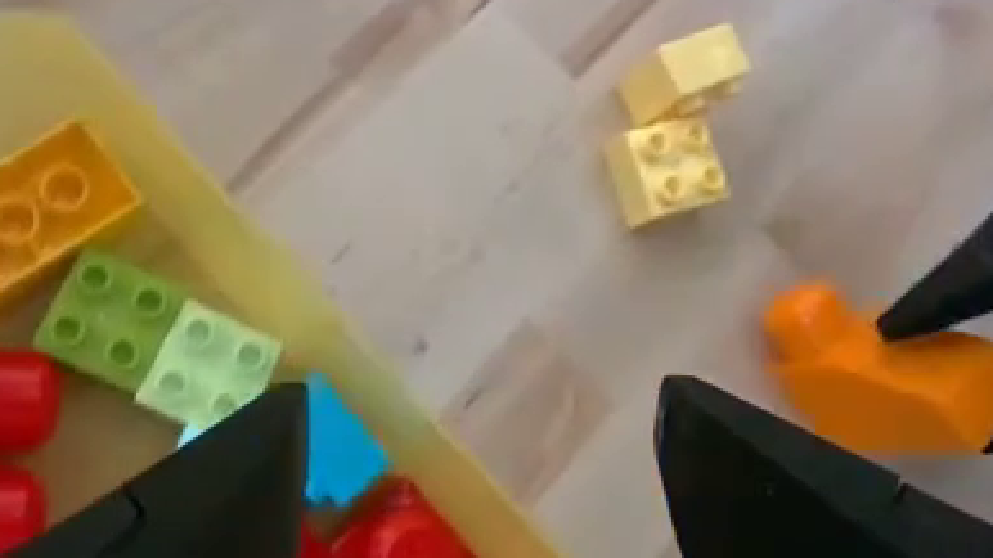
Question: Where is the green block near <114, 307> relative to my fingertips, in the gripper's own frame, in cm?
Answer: 9.5 cm to the left, then 3.6 cm down, then 12.3 cm forward

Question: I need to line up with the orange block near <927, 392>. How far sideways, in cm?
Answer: 14.4 cm to the right

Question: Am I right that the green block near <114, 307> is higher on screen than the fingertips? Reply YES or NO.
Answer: YES

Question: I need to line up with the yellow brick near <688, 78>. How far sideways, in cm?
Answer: 8.3 cm to the right

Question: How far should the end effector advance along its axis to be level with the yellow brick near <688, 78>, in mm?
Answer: 189 mm

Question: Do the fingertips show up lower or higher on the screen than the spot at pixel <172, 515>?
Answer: higher

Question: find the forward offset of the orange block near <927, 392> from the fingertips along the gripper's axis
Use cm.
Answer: 12.4 cm

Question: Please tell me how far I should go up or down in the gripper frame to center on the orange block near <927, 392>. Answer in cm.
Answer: 6.4 cm down

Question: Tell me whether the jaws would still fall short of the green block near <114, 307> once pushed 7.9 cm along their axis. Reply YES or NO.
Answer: YES

